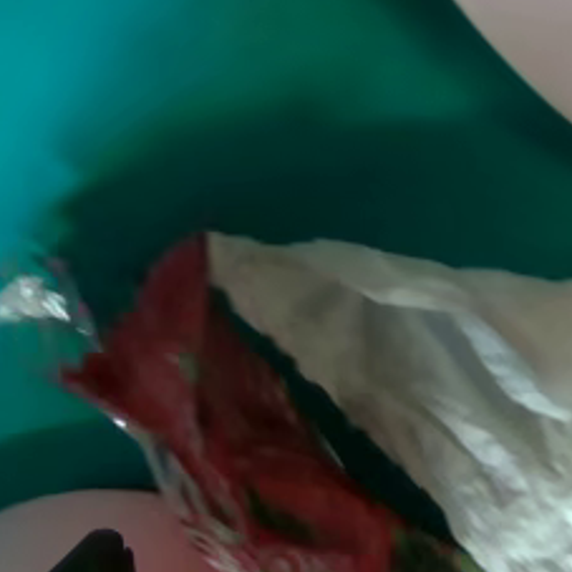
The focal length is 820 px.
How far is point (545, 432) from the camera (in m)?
0.115
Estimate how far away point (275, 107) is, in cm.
12.3
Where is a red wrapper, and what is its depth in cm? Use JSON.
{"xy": [286, 522], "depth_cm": 11.3}
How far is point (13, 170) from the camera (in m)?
0.134
